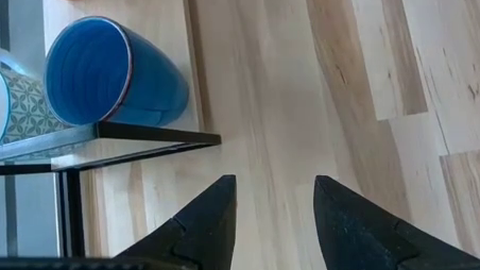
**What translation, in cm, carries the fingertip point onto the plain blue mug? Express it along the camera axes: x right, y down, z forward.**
[-13.4, -7.2, 20.2]

